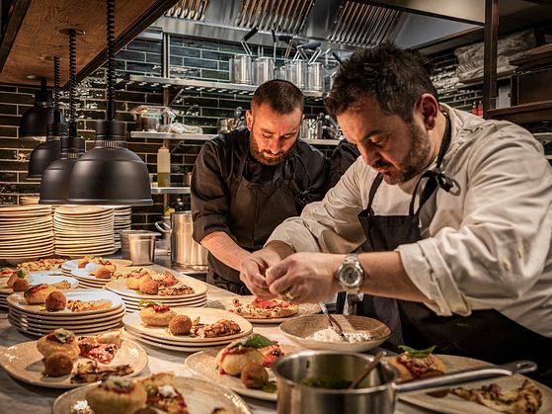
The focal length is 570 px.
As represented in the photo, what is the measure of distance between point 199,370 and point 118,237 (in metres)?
3.58

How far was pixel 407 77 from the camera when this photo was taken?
161cm

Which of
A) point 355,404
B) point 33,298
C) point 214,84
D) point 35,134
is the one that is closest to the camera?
point 355,404

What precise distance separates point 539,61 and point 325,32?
2.82 m

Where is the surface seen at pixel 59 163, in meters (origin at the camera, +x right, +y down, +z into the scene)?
(-1.04, -0.21, 2.72)

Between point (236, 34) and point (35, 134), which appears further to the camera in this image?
point (236, 34)

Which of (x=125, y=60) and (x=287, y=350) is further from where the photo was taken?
(x=125, y=60)

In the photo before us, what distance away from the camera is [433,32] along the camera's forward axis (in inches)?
210

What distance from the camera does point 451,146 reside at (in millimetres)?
1722

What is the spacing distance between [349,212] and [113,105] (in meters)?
0.98

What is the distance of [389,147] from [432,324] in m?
0.56

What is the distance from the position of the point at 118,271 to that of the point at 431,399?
216cm

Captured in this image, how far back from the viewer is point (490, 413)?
122 centimetres

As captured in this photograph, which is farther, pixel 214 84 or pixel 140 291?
pixel 214 84

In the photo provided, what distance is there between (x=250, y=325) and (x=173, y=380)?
60cm

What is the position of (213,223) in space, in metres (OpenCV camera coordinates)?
(-0.33, 0.09, 2.99)

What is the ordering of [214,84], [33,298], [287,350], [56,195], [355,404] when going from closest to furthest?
[355,404]
[287,350]
[33,298]
[56,195]
[214,84]

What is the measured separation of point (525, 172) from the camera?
142cm

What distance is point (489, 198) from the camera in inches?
54.6

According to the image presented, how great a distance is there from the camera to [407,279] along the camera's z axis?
1320 mm

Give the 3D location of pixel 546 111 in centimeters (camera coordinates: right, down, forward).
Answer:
(137, -49, 296)

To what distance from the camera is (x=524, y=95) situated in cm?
311

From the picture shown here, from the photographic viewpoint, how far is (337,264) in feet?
4.60
